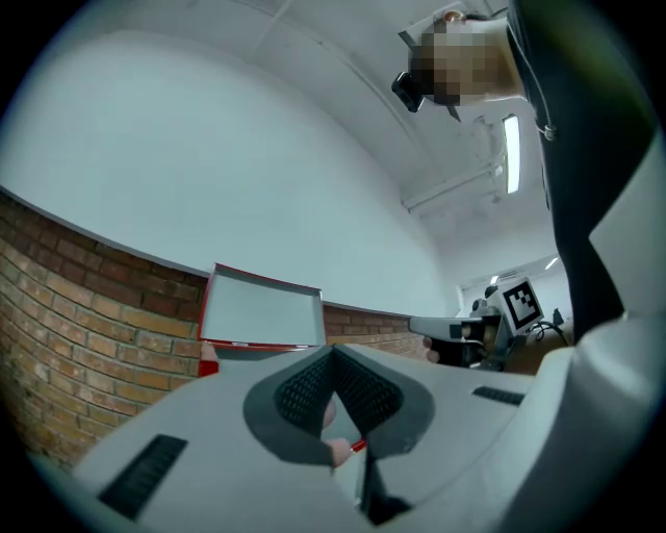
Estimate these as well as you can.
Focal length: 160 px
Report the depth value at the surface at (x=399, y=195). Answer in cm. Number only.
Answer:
189.7
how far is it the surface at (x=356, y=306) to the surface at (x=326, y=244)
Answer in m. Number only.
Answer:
0.333
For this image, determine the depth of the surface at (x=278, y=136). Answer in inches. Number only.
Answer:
26.1
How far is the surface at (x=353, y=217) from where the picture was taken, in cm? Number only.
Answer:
93.6
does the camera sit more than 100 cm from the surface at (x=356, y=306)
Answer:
no
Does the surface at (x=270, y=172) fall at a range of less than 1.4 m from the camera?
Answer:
yes
